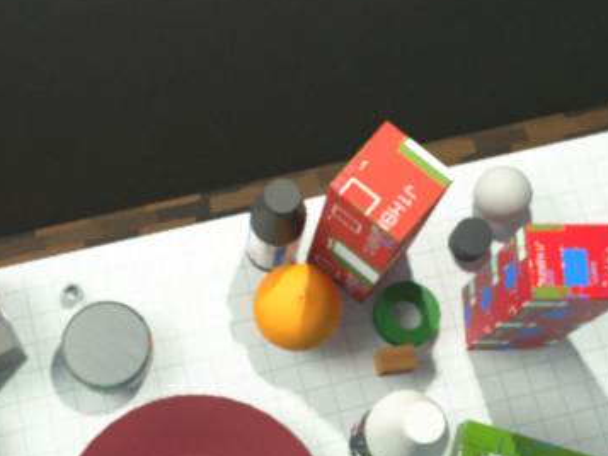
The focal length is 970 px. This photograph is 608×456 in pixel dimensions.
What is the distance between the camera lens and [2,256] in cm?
186.4

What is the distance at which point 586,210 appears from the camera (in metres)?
1.001

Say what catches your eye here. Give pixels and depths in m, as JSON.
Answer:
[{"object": "ball", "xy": [503, 194], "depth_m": 0.940}, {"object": "cap", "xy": [470, 239], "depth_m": 0.952}]

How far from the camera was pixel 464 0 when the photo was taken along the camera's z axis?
1467 millimetres

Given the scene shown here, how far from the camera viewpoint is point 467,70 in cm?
171.6
